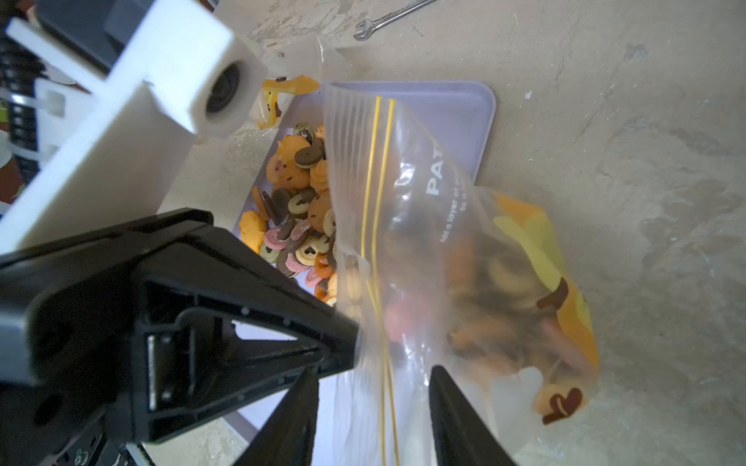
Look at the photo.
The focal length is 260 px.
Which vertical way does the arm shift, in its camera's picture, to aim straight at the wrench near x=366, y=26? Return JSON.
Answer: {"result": "up"}
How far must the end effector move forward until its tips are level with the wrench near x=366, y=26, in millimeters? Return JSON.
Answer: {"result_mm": 394}
